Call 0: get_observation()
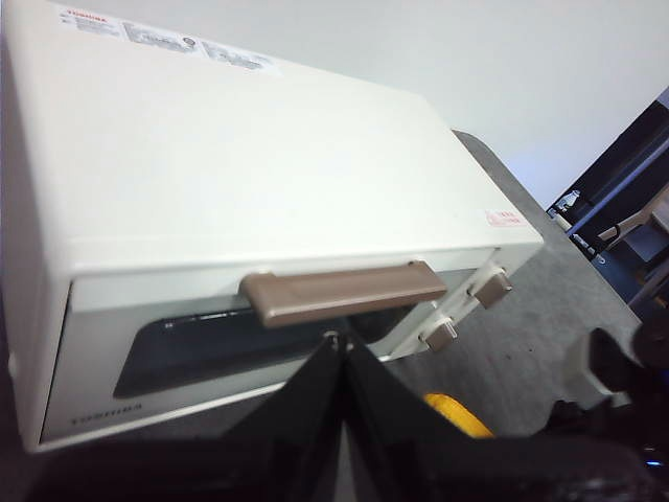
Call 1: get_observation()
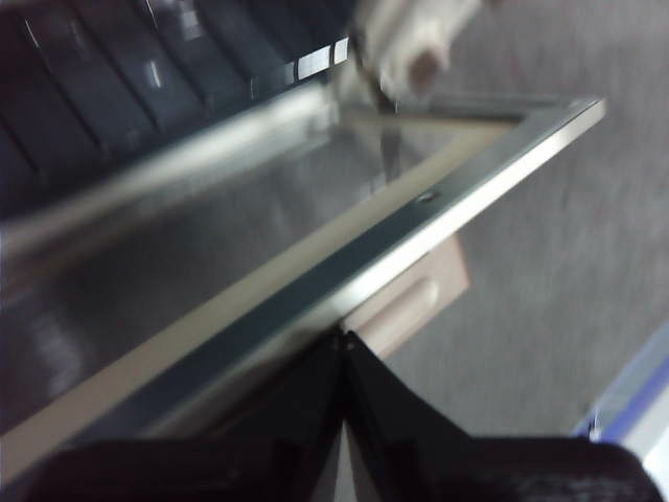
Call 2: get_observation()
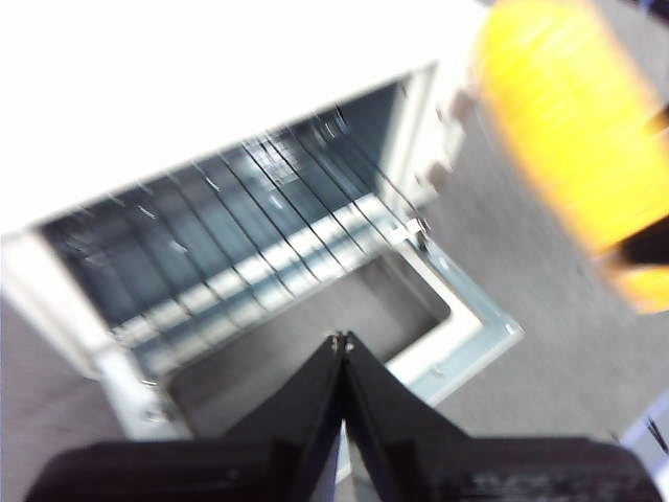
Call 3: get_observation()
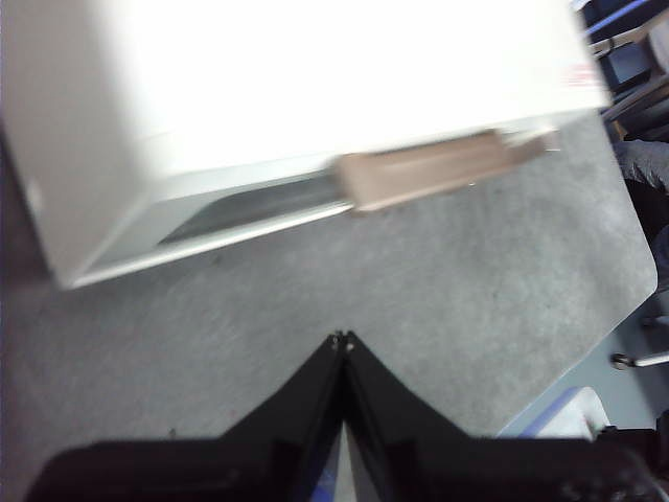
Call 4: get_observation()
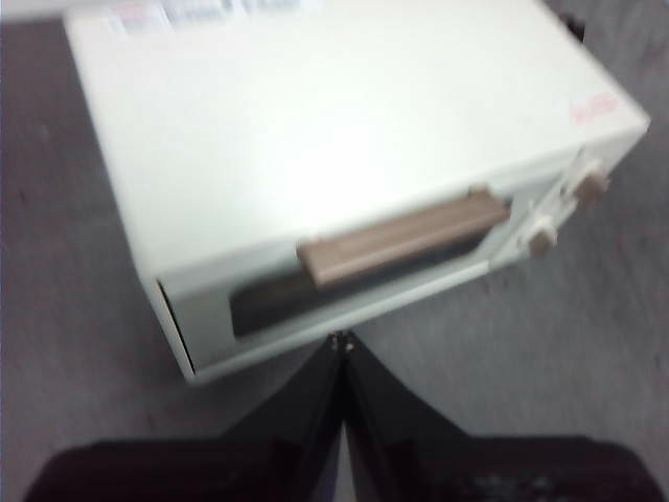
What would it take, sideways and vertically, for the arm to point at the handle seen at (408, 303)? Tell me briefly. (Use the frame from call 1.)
About 20mm right and 2mm up.

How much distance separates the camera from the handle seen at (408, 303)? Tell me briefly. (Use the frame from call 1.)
Around 152mm.

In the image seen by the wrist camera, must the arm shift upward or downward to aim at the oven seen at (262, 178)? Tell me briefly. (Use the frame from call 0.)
Shift up, then it points at the oven seen at (262, 178).

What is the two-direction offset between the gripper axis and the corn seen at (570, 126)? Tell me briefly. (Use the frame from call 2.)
Jog 84mm right and 53mm up.

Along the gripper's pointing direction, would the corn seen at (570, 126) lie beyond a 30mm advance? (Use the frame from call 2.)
yes

